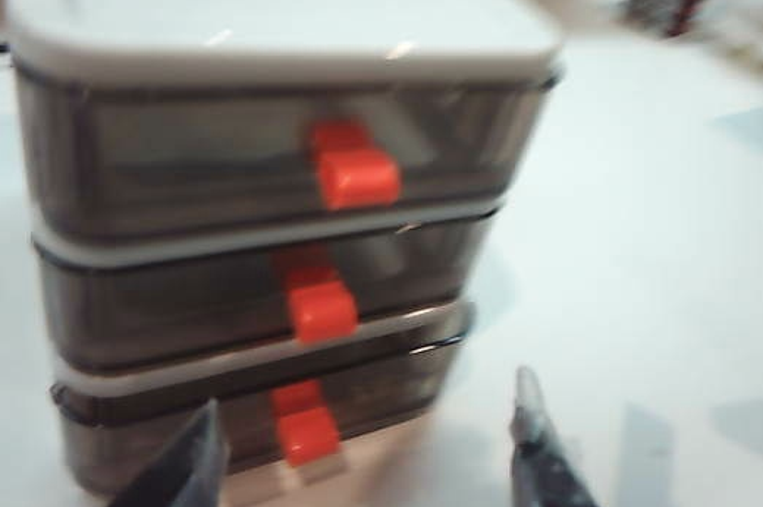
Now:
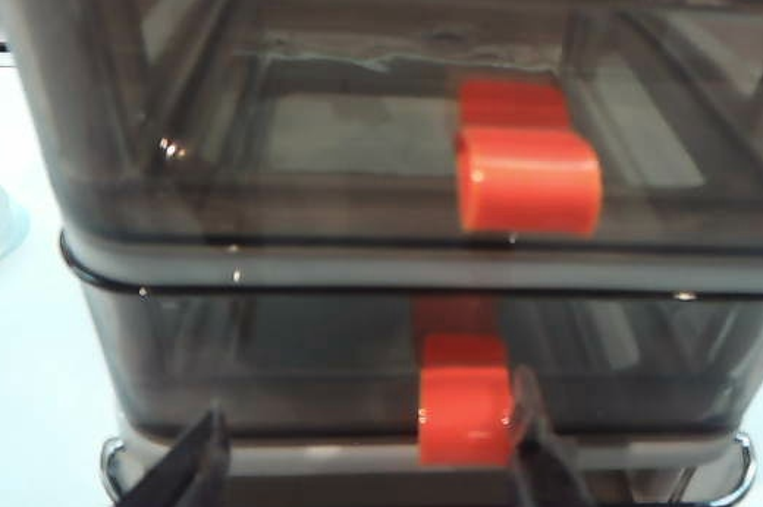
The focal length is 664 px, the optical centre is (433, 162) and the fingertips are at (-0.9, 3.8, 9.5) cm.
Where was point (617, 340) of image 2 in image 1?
[387, 257]
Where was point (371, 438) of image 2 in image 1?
[247, 342]
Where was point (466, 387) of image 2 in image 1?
[323, 297]
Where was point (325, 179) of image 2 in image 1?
[225, 183]
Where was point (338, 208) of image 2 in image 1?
[232, 199]
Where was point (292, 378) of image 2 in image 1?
[196, 315]
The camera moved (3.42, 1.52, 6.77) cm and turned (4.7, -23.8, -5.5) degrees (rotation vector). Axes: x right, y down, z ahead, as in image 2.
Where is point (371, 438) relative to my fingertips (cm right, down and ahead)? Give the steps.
Same point in image 1: (247, 342)
Lens distortion: small
With the camera's turn undone = (247, 342) rotated by (-4.7, 23.8, 5.5) degrees = (508, 390)
Disparity in x = 508 - 371 = 137 px
Pixels from centre = 508 - 433 = 75 px
Depth = (focal length * move right - pixels from centre * move ahead) / disparity = (664 * 3.42 - 75 * 6.77) / 137 = (2270.88 - 507.75) / 137 = 1763.13 / 137 = 12.9 cm
Right of the camera = (x - centre x) * depth / focal length = (371 - 433) * 12.9 / 664 = -1.2 cm
Down from the camera = (y - centre y) * depth / focal length = (438 - 162) * 12.9 / 664 = 5.4 cm
Offset = (right, down, depth) - fingertips = (-1.2, 5.4, 12.9) - (-0.9, 3.8, 9.5) = (-0.3, 1.6, 3.4) cm
Between the fingers? no
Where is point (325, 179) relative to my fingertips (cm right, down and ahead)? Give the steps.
Same point in image 1: (225, 183)
Lens distortion: small
With the camera's turn undone = (225, 183) rotated by (-4.7, 23.8, 5.5) degrees = (503, 230)
Disparity in x = 503 - 325 = 178 px
Pixels from centre = 503 - 433 = 70 px
Depth = (focal length * move right - pixels from centre * move ahead) / disparity = (664 * 3.42 - 70 * 6.77) / 178 = (2270.88 - 473.9) / 178 = 1796.98 / 178 = 10.1 cm
Right of the camera = (x - centre x) * depth / focal length = (325 - 433) * 10.1 / 664 = -1.6 cm
Down from the camera = (y - centre y) * depth / focal length = (179 - 162) * 10.1 / 664 = 0.3 cm
Offset = (right, down, depth) - fingertips = (-1.6, 0.3, 10.1) - (-0.9, 3.8, 9.5) = (-0.7, -3.5, 0.6) cm
Between the fingers? no
